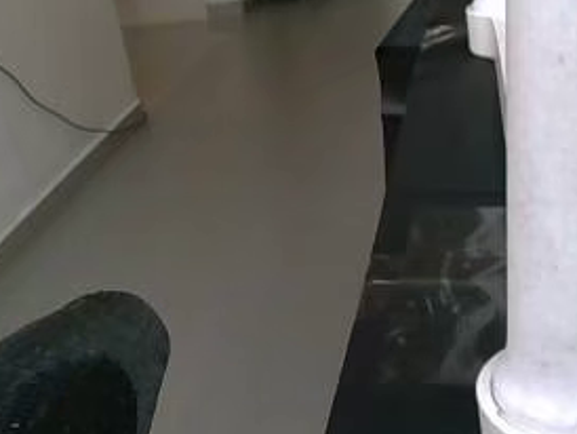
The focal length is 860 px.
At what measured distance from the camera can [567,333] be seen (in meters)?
0.215

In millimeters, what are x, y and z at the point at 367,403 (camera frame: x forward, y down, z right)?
(319, 70, 30)

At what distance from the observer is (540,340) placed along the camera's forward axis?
0.222 metres

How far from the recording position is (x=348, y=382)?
1.094 feet

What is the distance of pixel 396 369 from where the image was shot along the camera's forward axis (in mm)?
334

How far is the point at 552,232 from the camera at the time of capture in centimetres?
20.7

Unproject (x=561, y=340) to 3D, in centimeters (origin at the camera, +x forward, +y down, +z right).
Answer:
(21.7, 3.2, 7.1)

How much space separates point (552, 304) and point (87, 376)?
15.8 centimetres

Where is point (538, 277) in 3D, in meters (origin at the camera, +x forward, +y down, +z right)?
(0.216, 0.016, 0.065)

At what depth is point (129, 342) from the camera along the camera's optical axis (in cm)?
9.2

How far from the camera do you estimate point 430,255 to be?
0.407 m

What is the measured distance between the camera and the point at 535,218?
0.692ft

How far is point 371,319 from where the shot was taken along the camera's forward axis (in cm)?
37.0
